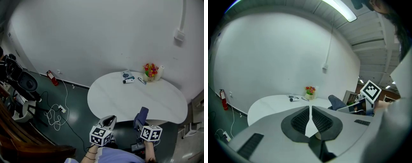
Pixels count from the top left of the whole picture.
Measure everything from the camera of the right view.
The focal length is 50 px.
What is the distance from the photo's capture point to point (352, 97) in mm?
1322

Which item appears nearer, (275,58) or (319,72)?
(275,58)

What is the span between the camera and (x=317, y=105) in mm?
590

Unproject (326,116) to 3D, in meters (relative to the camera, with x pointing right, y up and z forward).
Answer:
(0.025, -0.052, 0.063)

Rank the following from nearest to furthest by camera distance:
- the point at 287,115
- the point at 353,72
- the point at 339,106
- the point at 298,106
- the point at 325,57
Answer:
the point at 287,115, the point at 339,106, the point at 298,106, the point at 325,57, the point at 353,72

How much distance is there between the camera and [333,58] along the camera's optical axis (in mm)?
863

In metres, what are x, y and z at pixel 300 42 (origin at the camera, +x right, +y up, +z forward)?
(-0.147, 0.614, 0.600)

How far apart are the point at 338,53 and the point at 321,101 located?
3.619 feet

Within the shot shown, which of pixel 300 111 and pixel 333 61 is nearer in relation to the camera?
pixel 300 111

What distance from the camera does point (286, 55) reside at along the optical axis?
1.867 ft

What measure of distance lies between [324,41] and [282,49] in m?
0.74

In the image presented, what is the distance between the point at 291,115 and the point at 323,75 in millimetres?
837

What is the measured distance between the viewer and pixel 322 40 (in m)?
0.71

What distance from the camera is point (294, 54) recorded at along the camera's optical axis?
0.61 metres

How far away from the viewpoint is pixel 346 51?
100.5 cm

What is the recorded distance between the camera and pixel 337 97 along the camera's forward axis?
3.625 ft

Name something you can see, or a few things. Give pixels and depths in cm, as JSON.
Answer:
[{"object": "white kidney-shaped tabletop", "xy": [268, 103], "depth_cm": 33.2}]

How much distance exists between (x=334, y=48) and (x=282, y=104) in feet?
4.22
